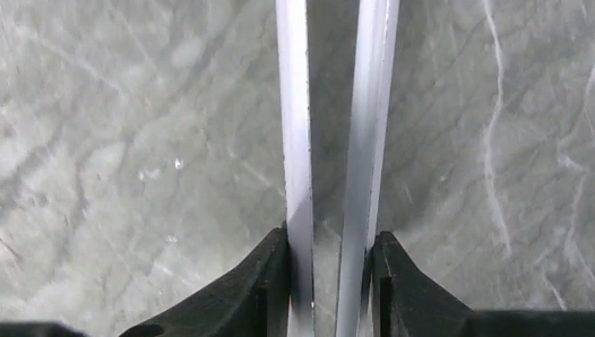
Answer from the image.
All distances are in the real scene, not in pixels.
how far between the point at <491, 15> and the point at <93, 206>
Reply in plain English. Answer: A straight line from the point at <491, 15> to the point at <93, 206> would be 0.125m long.
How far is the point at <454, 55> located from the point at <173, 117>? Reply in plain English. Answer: The real-world distance between the point at <454, 55> and the point at <173, 117> is approximately 0.080m.
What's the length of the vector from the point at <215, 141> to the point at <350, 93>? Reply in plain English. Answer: The straight-line distance between the point at <215, 141> and the point at <350, 93> is 0.040m.
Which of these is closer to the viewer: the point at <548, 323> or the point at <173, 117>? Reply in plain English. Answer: Comparing the point at <548, 323> with the point at <173, 117>, the nearer to the camera is the point at <548, 323>.
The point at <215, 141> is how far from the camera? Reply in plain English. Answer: Looking through the camera, the point at <215, 141> is about 0.143m away.
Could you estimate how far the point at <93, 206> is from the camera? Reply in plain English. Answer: Measured from the camera, the point at <93, 206> is 0.149m away.
